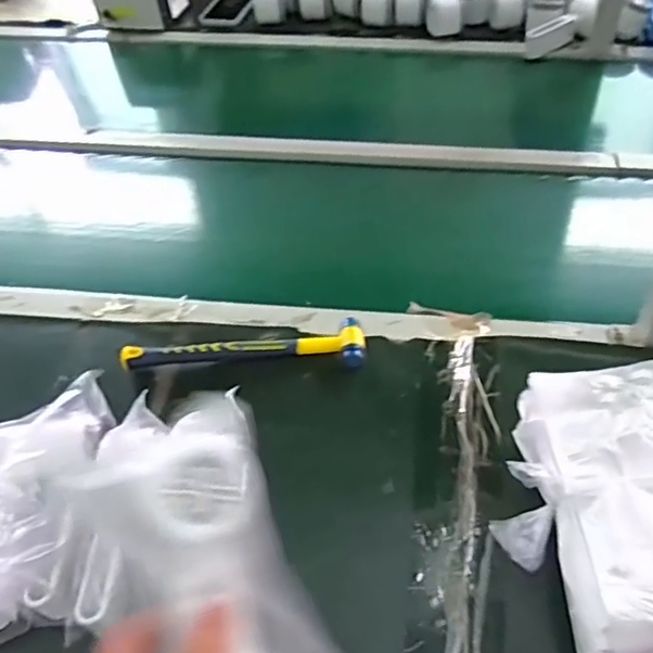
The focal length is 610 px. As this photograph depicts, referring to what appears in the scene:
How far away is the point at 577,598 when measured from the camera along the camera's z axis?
16.16 inches

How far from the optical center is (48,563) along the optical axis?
1.517 ft

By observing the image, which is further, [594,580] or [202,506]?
[594,580]

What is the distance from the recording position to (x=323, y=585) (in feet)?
1.776

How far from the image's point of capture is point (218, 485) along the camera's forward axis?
1.062ft

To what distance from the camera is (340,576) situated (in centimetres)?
54.0

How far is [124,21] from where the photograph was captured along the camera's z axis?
1211 millimetres

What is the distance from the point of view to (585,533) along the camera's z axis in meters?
0.431

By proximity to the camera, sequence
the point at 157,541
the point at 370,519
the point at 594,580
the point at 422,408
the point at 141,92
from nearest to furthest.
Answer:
the point at 157,541 < the point at 594,580 < the point at 370,519 < the point at 422,408 < the point at 141,92

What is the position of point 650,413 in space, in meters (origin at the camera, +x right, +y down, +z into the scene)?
(0.274, 0.074, 0.491)

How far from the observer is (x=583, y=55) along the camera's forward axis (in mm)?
1105

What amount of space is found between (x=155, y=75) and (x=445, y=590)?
1150 mm

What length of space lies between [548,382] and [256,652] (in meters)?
0.331

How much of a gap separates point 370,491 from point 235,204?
0.704m

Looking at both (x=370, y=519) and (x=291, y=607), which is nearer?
(x=291, y=607)

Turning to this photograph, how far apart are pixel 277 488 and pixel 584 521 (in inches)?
10.76

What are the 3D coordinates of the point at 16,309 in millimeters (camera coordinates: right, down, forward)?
(-345, -14, 733)

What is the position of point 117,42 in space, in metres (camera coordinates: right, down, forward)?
(-0.378, -0.515, 1.235)

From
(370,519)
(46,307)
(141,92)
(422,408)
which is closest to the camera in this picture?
(370,519)

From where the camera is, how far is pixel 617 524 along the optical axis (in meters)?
0.429

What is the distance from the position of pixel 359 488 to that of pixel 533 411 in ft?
0.554

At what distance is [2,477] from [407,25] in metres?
1.023

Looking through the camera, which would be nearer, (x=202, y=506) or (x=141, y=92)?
(x=202, y=506)
